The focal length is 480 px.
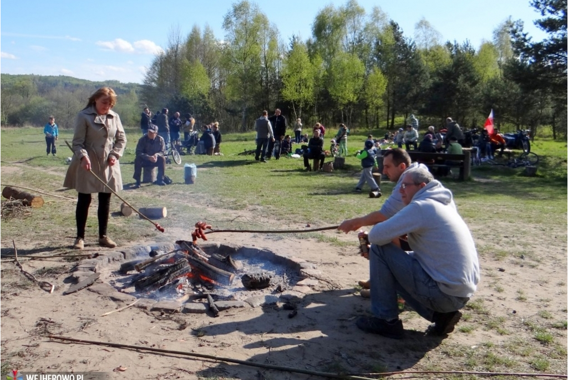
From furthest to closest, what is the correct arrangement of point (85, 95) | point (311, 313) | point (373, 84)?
point (373, 84)
point (85, 95)
point (311, 313)

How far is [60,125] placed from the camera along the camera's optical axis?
1407 inches

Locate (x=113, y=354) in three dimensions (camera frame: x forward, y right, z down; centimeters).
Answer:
(303, -106, 103)

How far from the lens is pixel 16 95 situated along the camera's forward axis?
33.7m

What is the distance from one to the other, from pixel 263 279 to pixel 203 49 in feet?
51.0

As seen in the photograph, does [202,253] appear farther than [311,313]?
Yes

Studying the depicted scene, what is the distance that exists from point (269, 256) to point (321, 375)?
8.27 feet

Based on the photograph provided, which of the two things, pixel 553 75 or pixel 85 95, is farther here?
pixel 85 95

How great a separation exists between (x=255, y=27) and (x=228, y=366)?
33.1 feet

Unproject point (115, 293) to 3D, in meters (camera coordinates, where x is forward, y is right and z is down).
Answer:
(4.11, -1.43, 0.87)

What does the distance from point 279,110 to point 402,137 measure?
24.5 ft

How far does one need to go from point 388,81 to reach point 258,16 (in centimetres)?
2988

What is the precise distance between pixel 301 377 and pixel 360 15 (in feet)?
112

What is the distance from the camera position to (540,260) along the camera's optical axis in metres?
5.50

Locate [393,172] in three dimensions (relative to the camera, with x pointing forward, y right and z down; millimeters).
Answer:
(3896, 880, -143)

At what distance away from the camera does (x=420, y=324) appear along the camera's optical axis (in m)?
3.66

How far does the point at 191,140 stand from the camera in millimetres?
19109

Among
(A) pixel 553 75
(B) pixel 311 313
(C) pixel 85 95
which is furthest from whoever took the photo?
(C) pixel 85 95

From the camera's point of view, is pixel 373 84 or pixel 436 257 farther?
pixel 373 84

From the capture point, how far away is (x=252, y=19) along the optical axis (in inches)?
444

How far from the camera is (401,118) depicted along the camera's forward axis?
144 feet

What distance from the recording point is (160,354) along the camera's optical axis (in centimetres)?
306

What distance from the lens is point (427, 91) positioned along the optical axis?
113 feet
